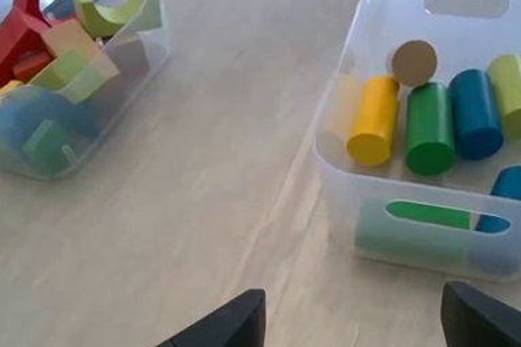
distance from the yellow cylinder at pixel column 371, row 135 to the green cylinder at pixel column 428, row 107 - 45 millimetres
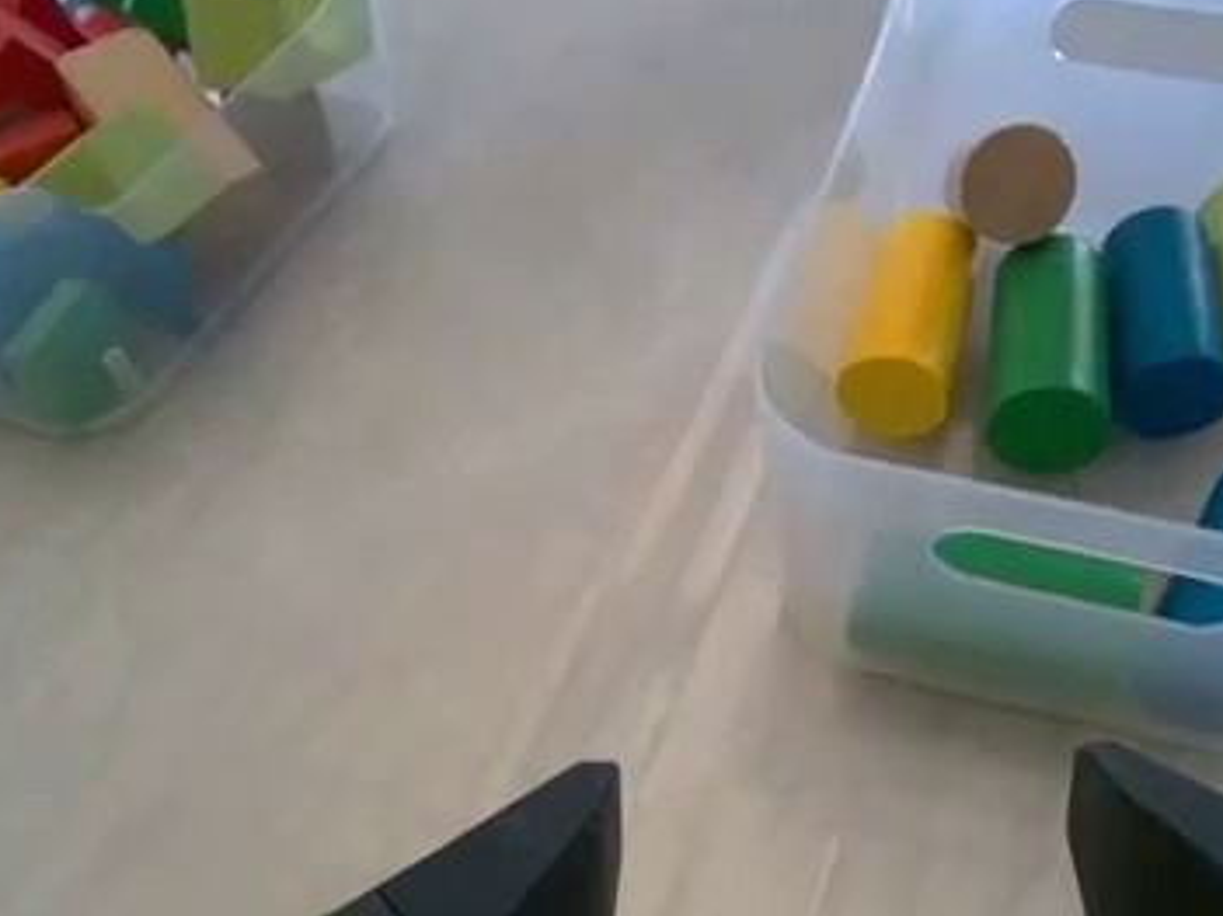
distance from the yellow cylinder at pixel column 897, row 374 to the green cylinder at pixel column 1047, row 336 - 38 millimetres
